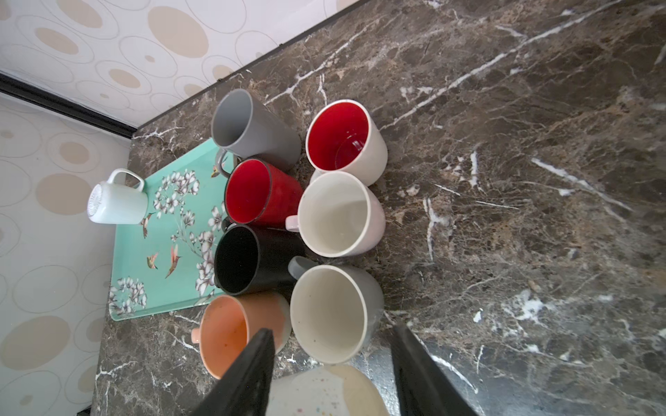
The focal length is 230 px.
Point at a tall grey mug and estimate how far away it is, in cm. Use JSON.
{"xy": [248, 132], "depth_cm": 29.8}
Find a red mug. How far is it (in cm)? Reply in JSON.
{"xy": [248, 204], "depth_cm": 36.2}
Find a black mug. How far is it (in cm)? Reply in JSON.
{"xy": [267, 252], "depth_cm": 28.4}
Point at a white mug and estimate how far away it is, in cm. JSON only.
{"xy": [116, 202], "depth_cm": 52.9}
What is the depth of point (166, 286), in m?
0.50
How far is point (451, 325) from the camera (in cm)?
25.5
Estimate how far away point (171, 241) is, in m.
0.52
